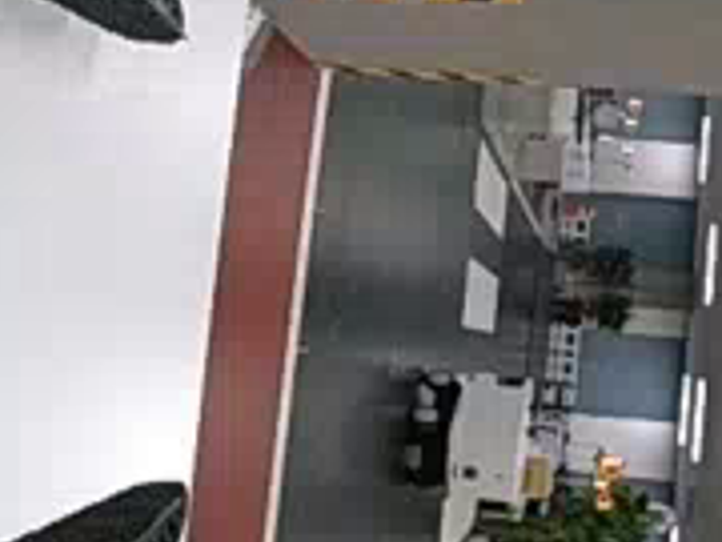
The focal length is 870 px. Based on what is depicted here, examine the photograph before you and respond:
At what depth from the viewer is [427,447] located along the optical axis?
512.7cm

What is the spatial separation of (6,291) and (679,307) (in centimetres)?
1172.4

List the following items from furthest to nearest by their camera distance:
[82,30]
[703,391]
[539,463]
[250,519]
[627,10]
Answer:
[703,391] → [539,463] → [250,519] → [627,10] → [82,30]

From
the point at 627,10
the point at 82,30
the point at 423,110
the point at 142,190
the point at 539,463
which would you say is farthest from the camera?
the point at 539,463

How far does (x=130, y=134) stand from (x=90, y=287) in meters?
0.091

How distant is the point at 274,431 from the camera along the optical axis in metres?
3.085

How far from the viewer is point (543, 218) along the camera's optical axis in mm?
11245

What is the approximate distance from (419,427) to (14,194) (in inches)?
187.79

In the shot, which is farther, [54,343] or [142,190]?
[142,190]

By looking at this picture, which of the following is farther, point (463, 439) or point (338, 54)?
point (463, 439)

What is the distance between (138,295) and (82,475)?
0.350 ft

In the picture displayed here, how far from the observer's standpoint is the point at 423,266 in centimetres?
510.5

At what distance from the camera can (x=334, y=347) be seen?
360.4cm

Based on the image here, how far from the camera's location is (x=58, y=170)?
0.472m

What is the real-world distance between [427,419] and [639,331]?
23.817 feet

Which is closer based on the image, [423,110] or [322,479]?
[322,479]

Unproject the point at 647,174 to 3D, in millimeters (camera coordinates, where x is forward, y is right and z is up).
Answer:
(11667, 3999, 1345)

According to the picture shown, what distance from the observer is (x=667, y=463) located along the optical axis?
11197 mm

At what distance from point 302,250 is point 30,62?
2745 millimetres

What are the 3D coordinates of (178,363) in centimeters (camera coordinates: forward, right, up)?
(61.3, -11.7, -6.1)

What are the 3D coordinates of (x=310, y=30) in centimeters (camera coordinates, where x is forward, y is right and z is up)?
(275.7, -14.2, 74.4)

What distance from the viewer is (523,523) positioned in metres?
8.395

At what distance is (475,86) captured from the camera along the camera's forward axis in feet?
21.168
